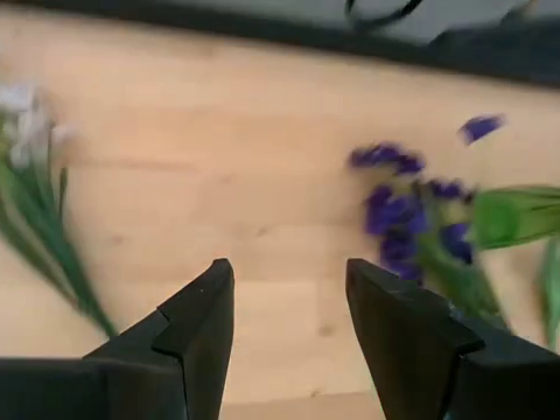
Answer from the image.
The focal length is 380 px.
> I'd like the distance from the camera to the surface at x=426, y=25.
39.0 cm
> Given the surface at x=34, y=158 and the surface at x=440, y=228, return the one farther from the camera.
The surface at x=440, y=228
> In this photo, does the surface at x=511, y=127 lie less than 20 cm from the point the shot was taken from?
No
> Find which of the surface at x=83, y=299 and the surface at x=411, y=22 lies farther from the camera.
The surface at x=411, y=22
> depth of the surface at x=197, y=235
29.6 cm
